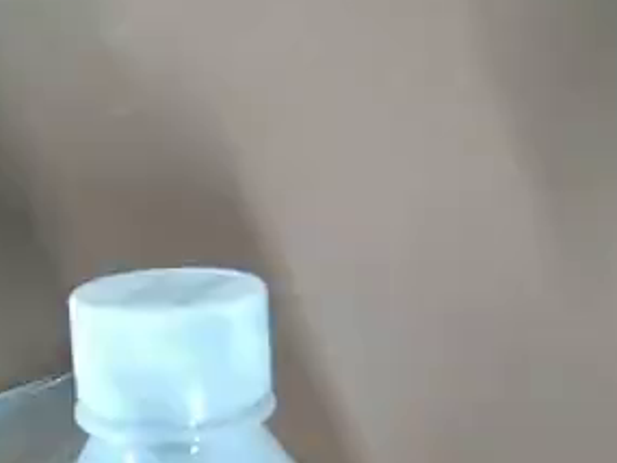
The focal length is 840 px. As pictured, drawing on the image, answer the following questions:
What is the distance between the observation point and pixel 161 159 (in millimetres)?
296

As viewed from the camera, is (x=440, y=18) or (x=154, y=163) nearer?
(x=440, y=18)

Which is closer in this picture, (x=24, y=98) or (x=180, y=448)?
(x=180, y=448)

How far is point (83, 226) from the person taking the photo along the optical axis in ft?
1.01

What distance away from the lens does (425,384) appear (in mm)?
289

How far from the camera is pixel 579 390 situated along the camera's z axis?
10.94 inches

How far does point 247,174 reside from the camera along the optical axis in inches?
11.43

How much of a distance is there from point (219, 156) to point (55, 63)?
0.07 metres

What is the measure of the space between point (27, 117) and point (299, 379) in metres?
0.14

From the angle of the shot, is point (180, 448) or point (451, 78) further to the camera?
point (451, 78)

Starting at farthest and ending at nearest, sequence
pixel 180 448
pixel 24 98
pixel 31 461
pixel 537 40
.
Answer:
pixel 24 98
pixel 537 40
pixel 31 461
pixel 180 448

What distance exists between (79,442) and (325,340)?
0.09 meters

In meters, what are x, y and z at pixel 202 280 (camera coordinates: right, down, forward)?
(-0.017, 0.008, 0.131)

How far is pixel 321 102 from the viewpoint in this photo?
280 mm

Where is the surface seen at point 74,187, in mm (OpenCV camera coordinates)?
(-86, -16, 306)

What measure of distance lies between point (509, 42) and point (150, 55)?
4.61 inches

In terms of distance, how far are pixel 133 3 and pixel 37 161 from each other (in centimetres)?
6.7

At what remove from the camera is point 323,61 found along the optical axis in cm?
27.8

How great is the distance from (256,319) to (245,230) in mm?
175

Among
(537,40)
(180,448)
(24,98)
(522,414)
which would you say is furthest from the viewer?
(24,98)

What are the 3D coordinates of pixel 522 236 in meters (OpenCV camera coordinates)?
(0.068, 0.002, 0.273)

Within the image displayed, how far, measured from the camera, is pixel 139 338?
111 millimetres

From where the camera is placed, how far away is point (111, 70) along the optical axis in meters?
0.29
